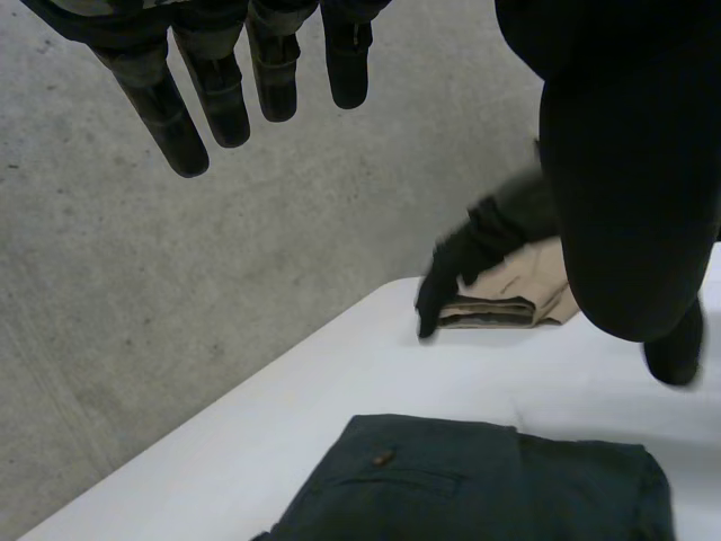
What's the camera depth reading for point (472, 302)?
60.6cm
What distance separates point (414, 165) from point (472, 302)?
62.3cm
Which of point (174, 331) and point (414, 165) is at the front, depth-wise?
Point (174, 331)
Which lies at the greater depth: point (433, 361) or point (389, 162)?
Point (389, 162)
